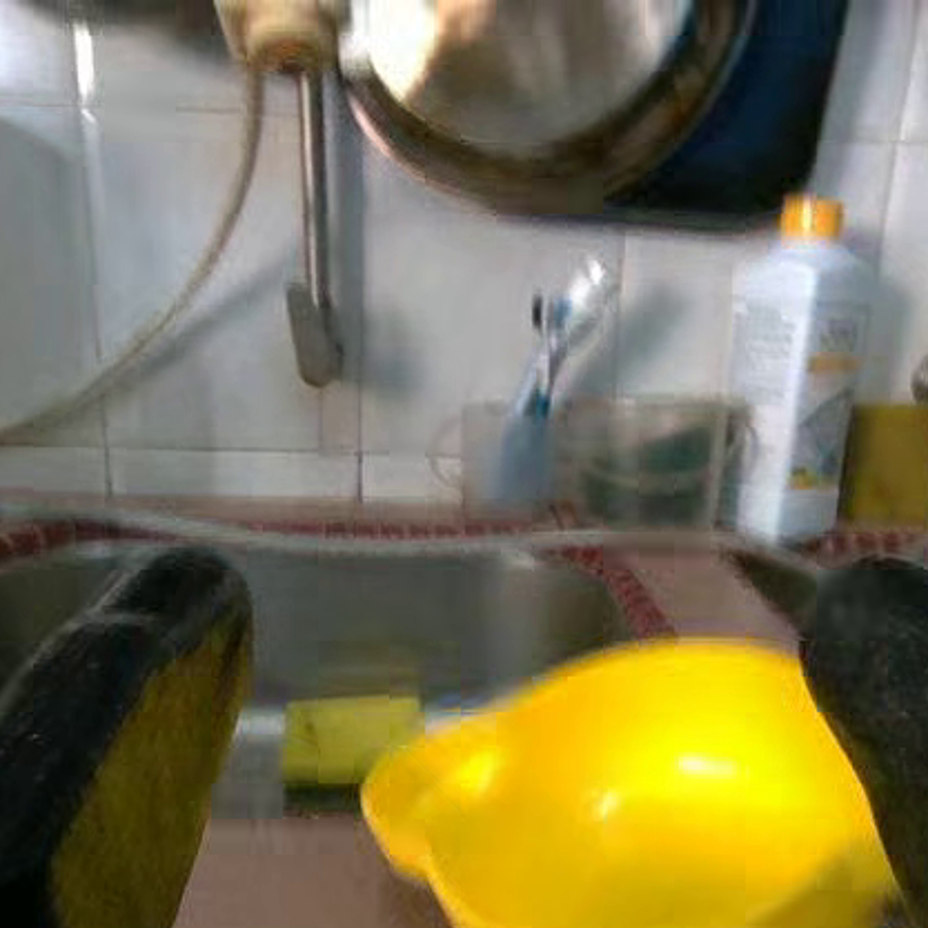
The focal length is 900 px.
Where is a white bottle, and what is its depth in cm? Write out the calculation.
Location: (804, 301)
Endpoints: (762, 539), (819, 199)
Size in the image = √((819 - 762)² + (539 - 199)²) = 345 px
Real size ≈ 22.7 cm
Distance from the camera = focal length × real size / size in the image = 900 × 22.7 / 345 = 59.2 cm
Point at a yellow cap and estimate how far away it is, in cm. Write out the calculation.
Location: (808, 216)
Endpoints: (782, 216), (842, 216)
Size in the image = 842 - 782 = 60 px
Real size ≈ 3.8 cm
Distance from the camera = focal length × real size / size in the image = 900 × 3.8 / 60 = 57.0 cm
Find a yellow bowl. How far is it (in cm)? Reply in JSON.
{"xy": [646, 846], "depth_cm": 23.7}
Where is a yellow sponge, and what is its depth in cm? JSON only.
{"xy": [339, 735], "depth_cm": 60.7}
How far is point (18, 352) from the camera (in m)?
0.647
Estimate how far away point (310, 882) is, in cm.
27.6
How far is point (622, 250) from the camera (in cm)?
65.0
